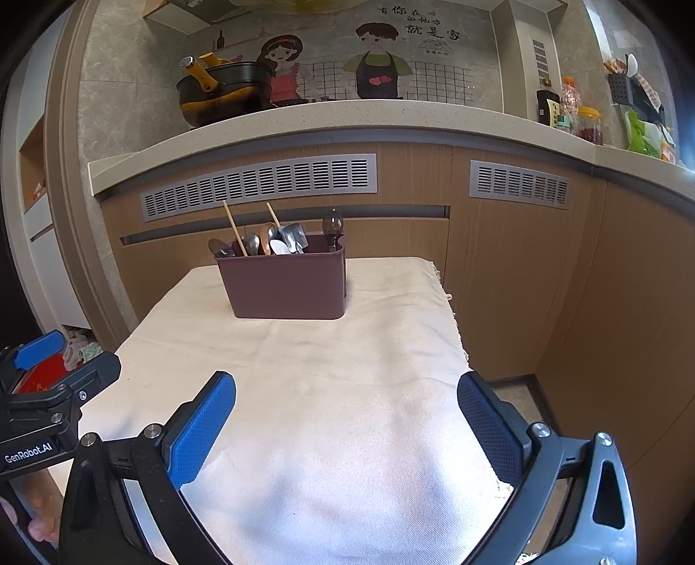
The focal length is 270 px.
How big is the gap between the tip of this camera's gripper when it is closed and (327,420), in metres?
0.142

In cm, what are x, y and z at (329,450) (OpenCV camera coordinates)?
(-1.4, 13.9, 21.2)

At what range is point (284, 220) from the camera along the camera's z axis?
54.6 centimetres

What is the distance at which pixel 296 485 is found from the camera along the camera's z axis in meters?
0.182

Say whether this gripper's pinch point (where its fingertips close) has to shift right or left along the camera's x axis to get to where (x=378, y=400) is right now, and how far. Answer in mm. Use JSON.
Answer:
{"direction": "right", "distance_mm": 32}

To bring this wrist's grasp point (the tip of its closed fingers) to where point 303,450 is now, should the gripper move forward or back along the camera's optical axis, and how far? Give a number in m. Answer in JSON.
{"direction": "forward", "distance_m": 0.084}

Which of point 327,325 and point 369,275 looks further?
point 369,275

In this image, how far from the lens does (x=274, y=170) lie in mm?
486

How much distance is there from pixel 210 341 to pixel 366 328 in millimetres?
227

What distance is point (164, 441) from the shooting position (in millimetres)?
60

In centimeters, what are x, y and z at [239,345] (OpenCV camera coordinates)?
(-14.7, 6.9, 34.6)

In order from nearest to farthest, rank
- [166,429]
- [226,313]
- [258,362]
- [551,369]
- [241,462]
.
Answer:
[166,429]
[241,462]
[258,362]
[226,313]
[551,369]

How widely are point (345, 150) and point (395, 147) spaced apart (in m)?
0.095

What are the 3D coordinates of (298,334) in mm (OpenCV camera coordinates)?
(-64, 54, 361)

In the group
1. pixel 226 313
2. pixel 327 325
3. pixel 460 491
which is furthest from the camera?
pixel 226 313

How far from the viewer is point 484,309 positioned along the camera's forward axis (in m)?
0.616

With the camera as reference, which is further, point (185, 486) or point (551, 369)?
point (551, 369)

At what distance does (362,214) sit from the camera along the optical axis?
53.0cm

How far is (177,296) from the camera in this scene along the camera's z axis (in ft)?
1.556

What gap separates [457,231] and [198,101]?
76.8 centimetres

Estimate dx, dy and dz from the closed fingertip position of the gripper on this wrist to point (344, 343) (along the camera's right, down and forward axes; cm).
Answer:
(-0.3, 2.5, 21.2)

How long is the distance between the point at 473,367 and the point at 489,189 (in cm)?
51.2

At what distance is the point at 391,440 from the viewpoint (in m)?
0.217

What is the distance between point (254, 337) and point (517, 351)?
2.418 feet

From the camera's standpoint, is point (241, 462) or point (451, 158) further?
point (451, 158)

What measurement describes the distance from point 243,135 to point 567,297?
0.903 metres

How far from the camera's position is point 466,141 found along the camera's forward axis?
1.405 feet
